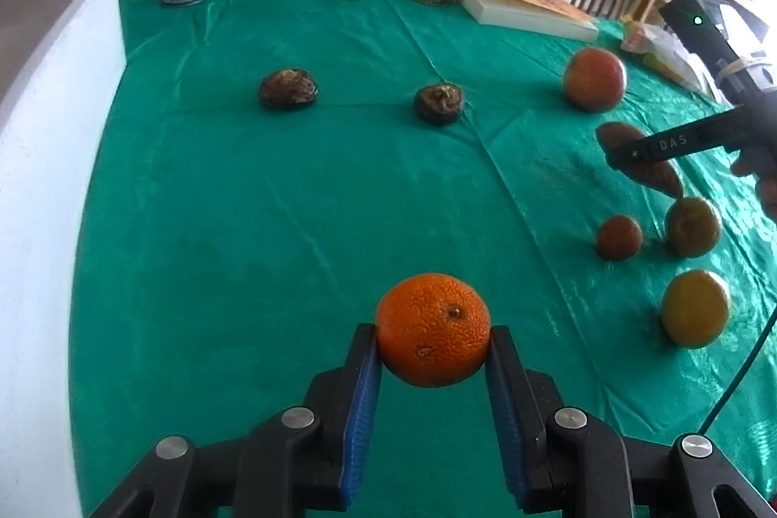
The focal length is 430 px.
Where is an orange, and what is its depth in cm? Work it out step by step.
Position in the image: (433, 320)
Opposite edges: (432, 273), (432, 386)
Size in pixels = 386 - 273 = 113 px
True size ≈ 3.3 cm
Distance = focal length * true size / size in pixels = 430 * 3.3 / 113 = 12.6 cm
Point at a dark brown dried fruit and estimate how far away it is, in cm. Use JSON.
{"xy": [284, 90], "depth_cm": 28.8}
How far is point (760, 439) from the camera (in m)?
0.200
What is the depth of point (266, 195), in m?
0.244
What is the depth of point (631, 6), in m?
1.800
